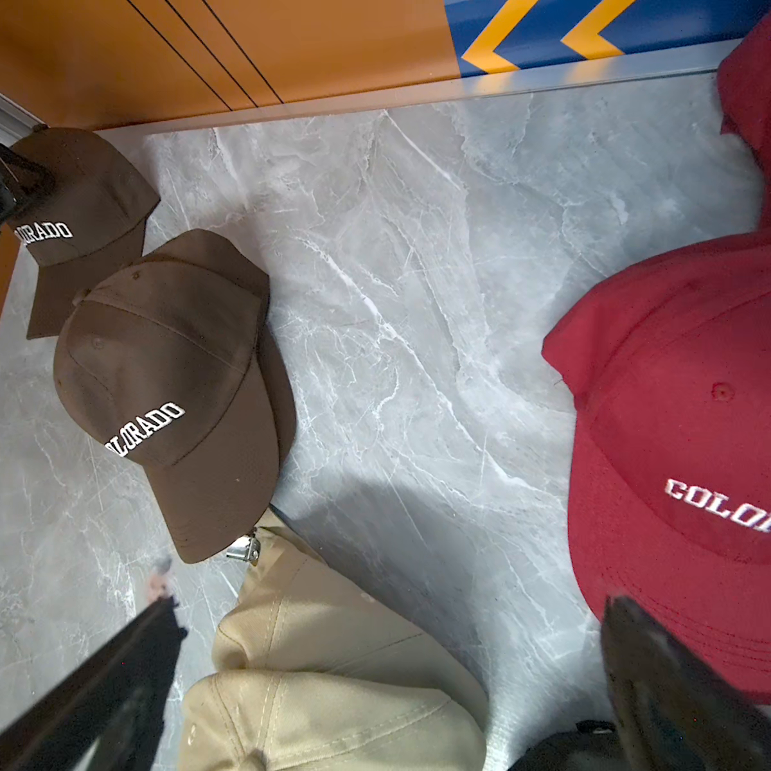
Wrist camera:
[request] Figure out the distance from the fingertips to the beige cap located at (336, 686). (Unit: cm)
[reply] 16.2
